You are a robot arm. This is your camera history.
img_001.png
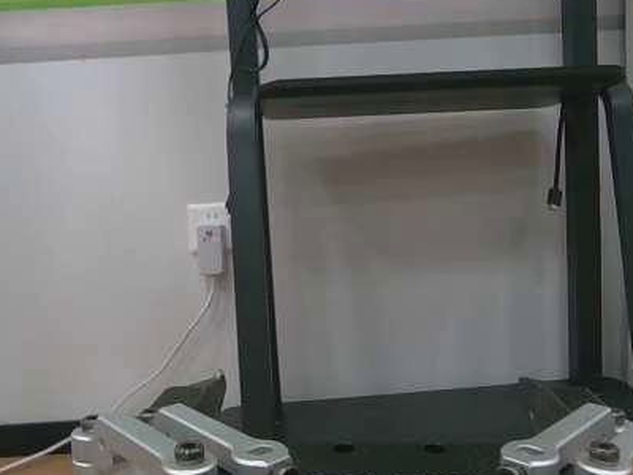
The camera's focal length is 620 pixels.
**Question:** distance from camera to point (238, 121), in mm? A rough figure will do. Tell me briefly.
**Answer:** The camera is 825 millimetres from point (238, 121).

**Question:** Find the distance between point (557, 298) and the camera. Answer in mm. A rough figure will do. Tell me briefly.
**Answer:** Somewhere near 1097 millimetres.

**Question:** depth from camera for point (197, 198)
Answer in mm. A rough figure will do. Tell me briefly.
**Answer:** Approximately 1090 millimetres.

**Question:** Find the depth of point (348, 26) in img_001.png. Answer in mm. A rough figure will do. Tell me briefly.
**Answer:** 1058 millimetres, roughly.

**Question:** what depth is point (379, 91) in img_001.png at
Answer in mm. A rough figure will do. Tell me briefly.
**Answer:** Estimated at 784 millimetres.

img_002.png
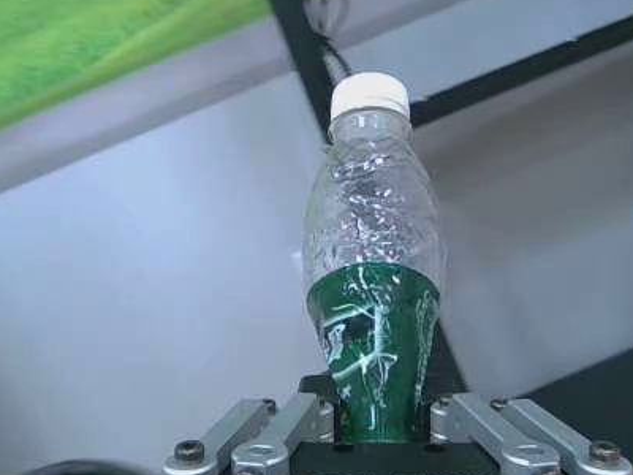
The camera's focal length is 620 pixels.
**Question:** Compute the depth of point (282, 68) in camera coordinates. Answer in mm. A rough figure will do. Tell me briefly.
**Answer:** Close to 927 millimetres.

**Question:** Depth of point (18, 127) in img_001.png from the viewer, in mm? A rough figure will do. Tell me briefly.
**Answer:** Roughly 1082 millimetres.

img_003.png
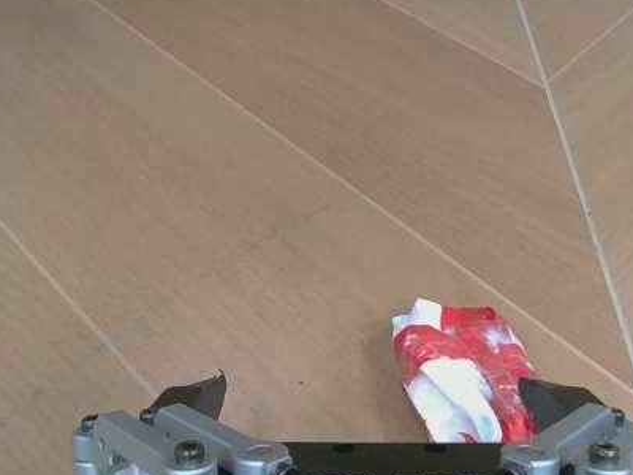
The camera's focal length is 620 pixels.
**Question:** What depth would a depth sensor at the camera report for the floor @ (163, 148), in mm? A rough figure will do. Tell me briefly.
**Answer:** It's about 354 millimetres away.

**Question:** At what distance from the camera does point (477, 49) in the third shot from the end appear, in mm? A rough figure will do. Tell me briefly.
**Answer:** Roughly 1059 millimetres from the viewpoint.

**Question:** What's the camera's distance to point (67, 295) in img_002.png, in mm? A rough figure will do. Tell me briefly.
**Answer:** Close to 988 millimetres.

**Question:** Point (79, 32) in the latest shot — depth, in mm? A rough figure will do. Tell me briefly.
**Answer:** I'd estimate 419 millimetres.

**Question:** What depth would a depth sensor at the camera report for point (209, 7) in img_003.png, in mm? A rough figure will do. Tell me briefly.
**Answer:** 432 millimetres, roughly.

